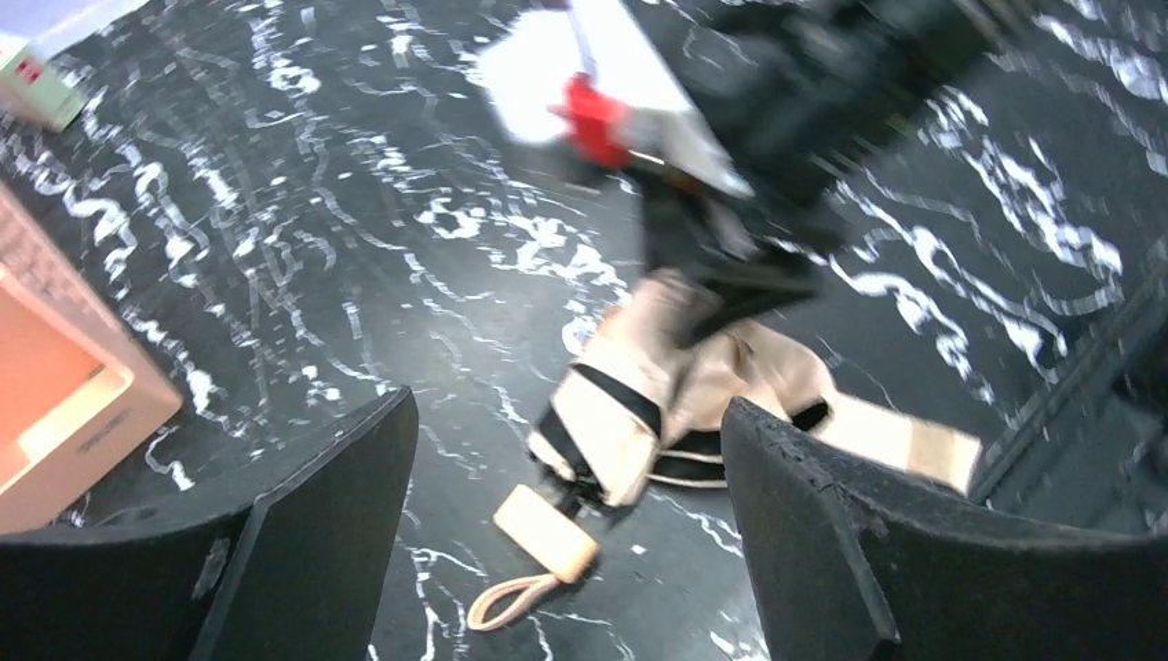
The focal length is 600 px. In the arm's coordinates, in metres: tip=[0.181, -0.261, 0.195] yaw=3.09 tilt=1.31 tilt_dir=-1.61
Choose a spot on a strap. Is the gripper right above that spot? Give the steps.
Strap: at (533, 585)
Going straight down, the gripper lands at: (592, 512)
Offset right in the image ≈ -0.030 m
Offset up in the image ≈ -0.037 m
Image right, in the arm's axes = (cos(yaw), sin(yaw)) = (cos(3.09), sin(3.09)) = (-0.999, 0.052)
Image up, in the arm's axes = (-sin(yaw), cos(yaw)) = (-0.052, -0.999)
Move = offset right × image right + offset up × image up = -0.030 × (-0.999, 0.052) + (-0.037) × (-0.052, -0.999) = (0.032, 0.035) m
Target = tip + move = (0.181, -0.261) + (0.032, 0.035) = (0.213, -0.226) m
Distance to move = √(0.032² + 0.035²) = 0.047 m
Lined up (within 0.02 m)? 0.047 ≥ 0.02, so no
